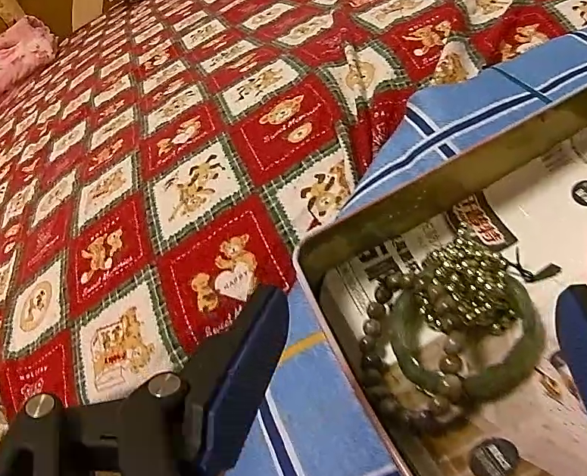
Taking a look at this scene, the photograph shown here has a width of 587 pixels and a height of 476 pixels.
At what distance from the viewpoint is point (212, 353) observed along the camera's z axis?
0.095 m

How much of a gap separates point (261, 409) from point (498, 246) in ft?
0.460

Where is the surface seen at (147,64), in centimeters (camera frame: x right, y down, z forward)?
(-27.3, -28.9, 75.9)

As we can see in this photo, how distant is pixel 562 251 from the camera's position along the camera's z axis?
19.5 centimetres

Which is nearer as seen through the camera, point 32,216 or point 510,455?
point 510,455

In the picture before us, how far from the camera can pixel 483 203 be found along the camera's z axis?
22.4 centimetres

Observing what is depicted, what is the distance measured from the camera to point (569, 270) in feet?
0.615

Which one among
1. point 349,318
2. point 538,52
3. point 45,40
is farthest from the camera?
point 45,40

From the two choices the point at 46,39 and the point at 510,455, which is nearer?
the point at 510,455

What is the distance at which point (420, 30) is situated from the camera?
0.396 metres

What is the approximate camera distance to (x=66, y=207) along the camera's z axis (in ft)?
1.551

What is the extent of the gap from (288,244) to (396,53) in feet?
0.666

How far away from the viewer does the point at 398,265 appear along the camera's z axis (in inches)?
8.81

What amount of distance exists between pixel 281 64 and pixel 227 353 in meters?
0.424

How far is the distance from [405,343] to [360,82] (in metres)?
0.249

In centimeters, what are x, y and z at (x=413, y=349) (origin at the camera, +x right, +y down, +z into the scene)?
(4.8, 4.8, 18.8)

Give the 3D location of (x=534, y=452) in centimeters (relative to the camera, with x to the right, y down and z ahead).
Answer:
(8.3, 8.5, 14.6)

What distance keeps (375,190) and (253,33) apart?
1.590ft

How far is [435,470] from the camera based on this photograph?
6.16 inches

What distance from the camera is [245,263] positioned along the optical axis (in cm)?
31.4

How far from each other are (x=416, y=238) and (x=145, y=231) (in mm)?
232

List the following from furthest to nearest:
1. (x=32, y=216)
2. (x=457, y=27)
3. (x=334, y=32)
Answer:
(x=32, y=216), (x=334, y=32), (x=457, y=27)

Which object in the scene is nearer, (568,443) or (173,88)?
(568,443)
